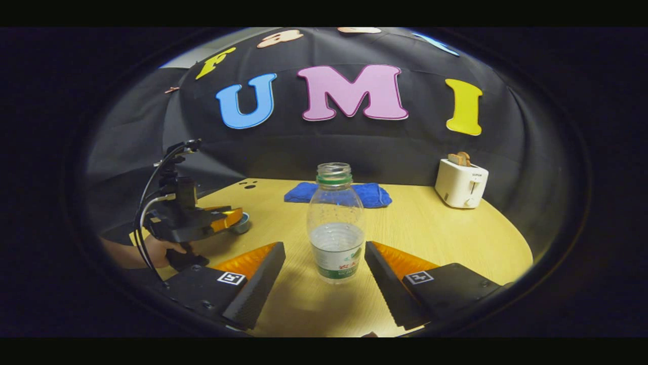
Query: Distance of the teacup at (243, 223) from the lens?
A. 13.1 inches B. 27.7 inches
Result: A. 13.1 inches
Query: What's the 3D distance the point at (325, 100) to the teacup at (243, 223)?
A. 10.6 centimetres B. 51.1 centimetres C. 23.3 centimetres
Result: B. 51.1 centimetres
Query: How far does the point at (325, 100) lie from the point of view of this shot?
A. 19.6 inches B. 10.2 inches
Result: A. 19.6 inches
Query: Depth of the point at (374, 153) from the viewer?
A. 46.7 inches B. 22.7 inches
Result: B. 22.7 inches
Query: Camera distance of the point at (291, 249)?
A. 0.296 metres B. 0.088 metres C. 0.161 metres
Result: A. 0.296 metres
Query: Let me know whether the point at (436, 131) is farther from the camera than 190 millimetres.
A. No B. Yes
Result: B. Yes
